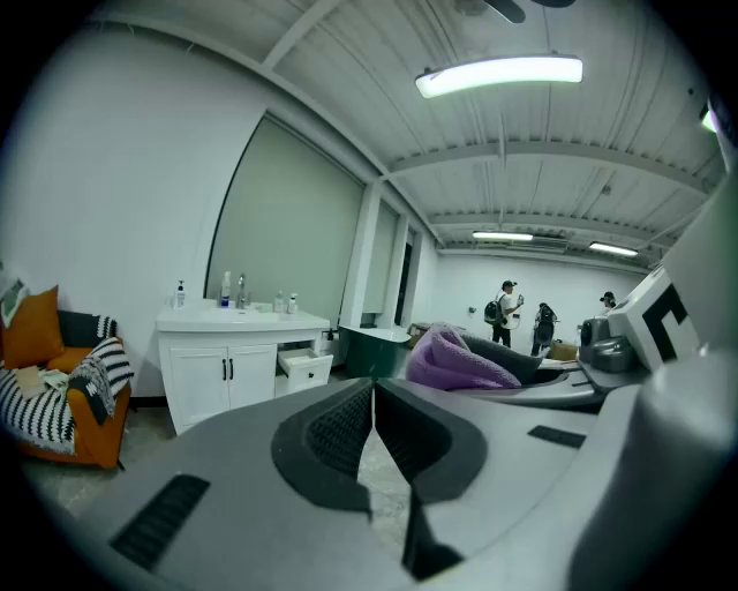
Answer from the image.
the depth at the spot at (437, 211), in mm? approximately 3266 millimeters
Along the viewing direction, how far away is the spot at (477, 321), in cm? approximately 405.3 centimeters
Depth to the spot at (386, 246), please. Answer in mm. approximately 2923 millimeters
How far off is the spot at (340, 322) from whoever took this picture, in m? approximately 2.267 meters
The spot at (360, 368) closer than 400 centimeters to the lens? yes
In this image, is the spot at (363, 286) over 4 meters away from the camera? no
